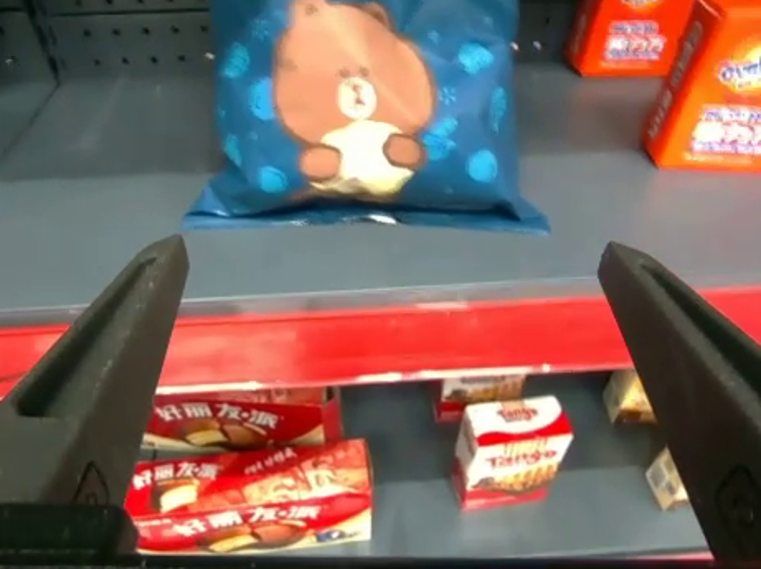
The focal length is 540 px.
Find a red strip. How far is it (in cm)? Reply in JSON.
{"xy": [326, 347], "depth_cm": 26.9}
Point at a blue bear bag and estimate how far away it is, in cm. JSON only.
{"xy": [367, 114], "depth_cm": 26.3}
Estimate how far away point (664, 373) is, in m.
0.099
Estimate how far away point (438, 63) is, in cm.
27.0
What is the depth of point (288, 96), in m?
0.265
